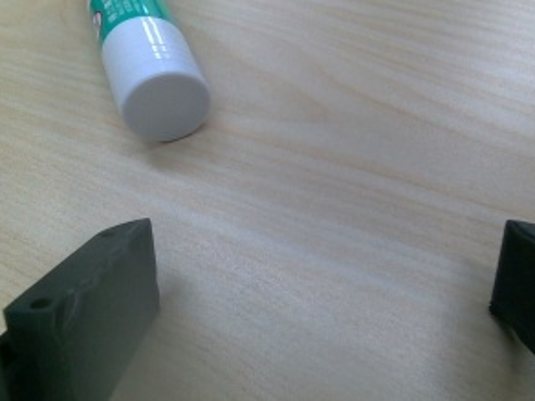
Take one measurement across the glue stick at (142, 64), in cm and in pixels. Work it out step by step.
Actual size ≈ 2.4 cm
Edges: (106, 76), (188, 49)
Size in the image = √((188 − 106)² + (76 − 49)²) = 86 px
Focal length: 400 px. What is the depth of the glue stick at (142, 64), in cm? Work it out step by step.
Distance = focal length × actual size ÷ size in the image = 400 × 2.4 ÷ 86 = 11.2 cm
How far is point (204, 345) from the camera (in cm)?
9.7
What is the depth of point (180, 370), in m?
0.095
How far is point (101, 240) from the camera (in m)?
0.076
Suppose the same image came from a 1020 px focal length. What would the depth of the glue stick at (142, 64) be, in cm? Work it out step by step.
Distance = focal length × actual size ÷ size in the image = 1020 × 2.4 ÷ 86 = 28.5 cm
